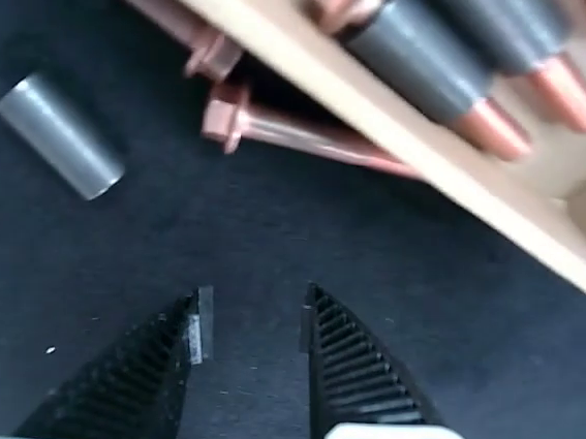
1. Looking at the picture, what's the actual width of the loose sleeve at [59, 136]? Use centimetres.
1.7 centimetres
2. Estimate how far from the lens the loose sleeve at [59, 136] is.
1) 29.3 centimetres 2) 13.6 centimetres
2
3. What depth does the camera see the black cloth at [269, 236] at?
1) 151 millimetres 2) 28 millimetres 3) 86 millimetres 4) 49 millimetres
1
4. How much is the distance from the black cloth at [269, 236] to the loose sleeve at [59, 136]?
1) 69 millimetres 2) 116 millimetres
1
